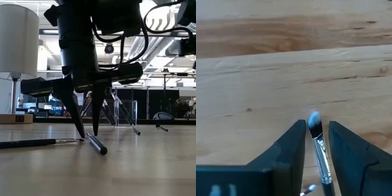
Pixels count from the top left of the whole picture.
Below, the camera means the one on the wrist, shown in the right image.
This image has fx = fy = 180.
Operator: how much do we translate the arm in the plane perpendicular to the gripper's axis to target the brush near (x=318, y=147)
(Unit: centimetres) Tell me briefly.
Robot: It needs 0.1 cm to the left and 0.7 cm down.
